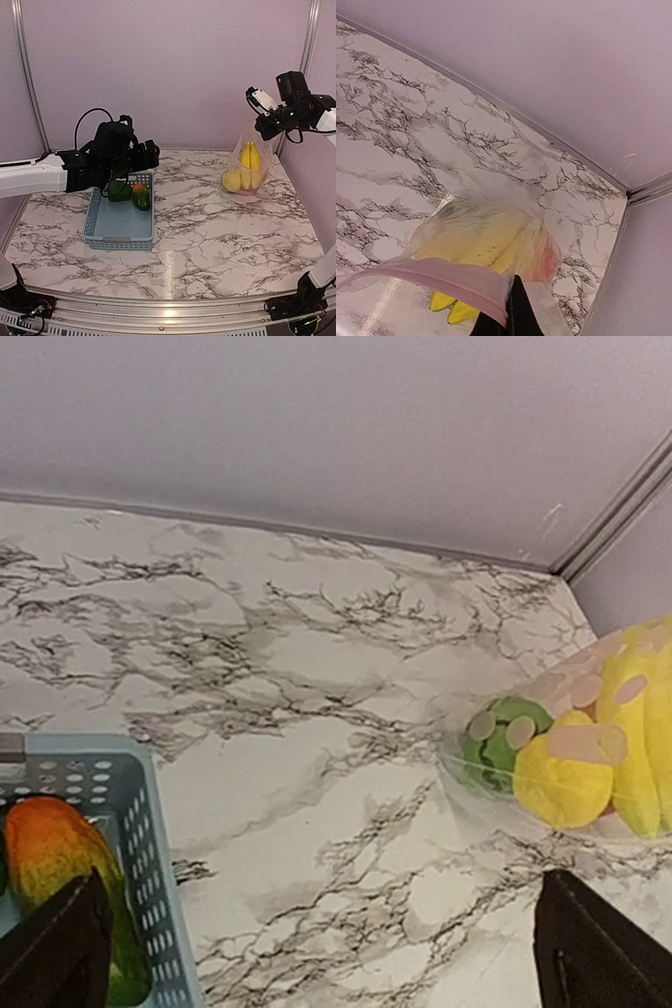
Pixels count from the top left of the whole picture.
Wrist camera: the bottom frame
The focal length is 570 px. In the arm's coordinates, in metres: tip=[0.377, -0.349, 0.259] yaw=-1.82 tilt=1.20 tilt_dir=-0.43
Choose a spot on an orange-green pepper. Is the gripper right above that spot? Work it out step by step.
Orange-green pepper: pixel (55, 851)
Going straight down, the gripper lands at: (149, 980)
Error right in the picture: about -0.057 m
Error up in the picture: about 0.056 m
Picture right, in the arm's axes = (cos(yaw), sin(yaw)) = (cos(-1.82), sin(-1.82)) = (-0.247, -0.969)
Picture up, in the arm's axes = (-sin(yaw), cos(yaw)) = (0.969, -0.247)
Move = error right * picture right + error up * picture up = -0.057 * (-0.247, -0.969) + 0.056 * (0.969, -0.247) = (0.068, 0.041) m
Target = tip + move = (0.377, -0.349) + (0.068, 0.041) = (0.445, -0.308) m
Distance to move = sqrt(0.068^2 + 0.041^2) = 0.079 m
Lined up (within 0.02 m)? 0.079 >= 0.02, so no
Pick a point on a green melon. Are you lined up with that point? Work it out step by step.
Green melon: pixel (499, 740)
Going straight down, the gripper lands at: (149, 980)
Error right in the picture: about 0.246 m
Error up in the picture: about 0.189 m
Picture right, in the arm's axes = (cos(yaw), sin(yaw)) = (cos(-1.82), sin(-1.82)) = (-0.247, -0.969)
Picture up, in the arm's axes = (-sin(yaw), cos(yaw)) = (0.969, -0.247)
Move = error right * picture right + error up * picture up = 0.246 * (-0.247, -0.969) + 0.189 * (0.969, -0.247) = (0.122, -0.285) m
Target = tip + move = (0.377, -0.349) + (0.122, -0.285) = (0.499, -0.634) m
Distance to move = sqrt(0.122^2 + (-0.285)^2) = 0.310 m
Lined up (within 0.02 m)? 0.310 >= 0.02, so no
